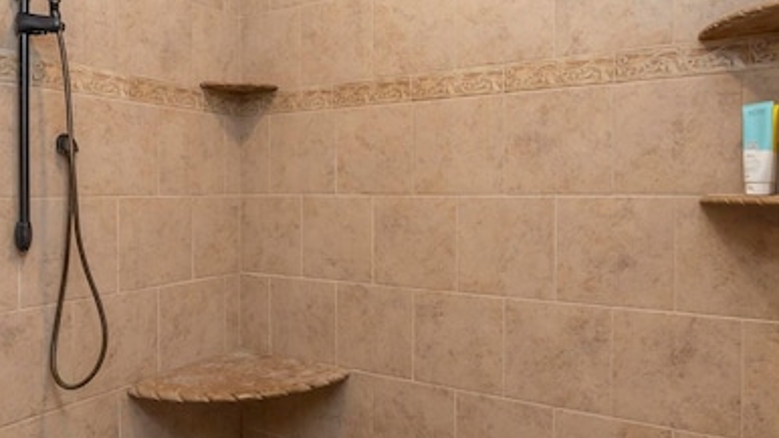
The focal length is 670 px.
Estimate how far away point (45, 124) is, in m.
1.557
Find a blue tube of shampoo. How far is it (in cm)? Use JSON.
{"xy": [759, 148], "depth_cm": 127.2}
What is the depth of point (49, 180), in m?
1.560
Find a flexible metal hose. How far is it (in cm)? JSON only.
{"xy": [67, 249], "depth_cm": 155.6}
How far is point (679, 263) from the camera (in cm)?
142.4
